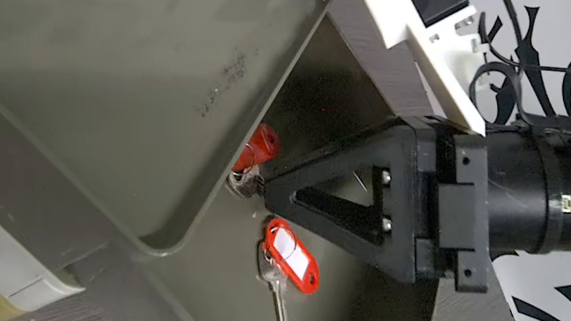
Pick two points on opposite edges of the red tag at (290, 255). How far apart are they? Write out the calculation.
Real span ≈ 5.0 cm
Edge pixels: (267, 222), (315, 290)
Span in the image = √((315 − 267)² + (290 − 222)²) = 83 px
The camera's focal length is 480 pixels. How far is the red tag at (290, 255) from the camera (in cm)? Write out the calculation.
Depth = focal length × real span ÷ span in the image = 480 × 5.0 ÷ 83 = 28.9 cm
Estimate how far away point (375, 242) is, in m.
0.222
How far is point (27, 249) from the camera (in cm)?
19.1
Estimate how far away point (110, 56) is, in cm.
18.1
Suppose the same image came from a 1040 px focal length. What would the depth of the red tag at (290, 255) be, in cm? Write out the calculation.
Depth = focal length × real span ÷ span in the image = 1040 × 5.0 ÷ 83 = 62.7 cm
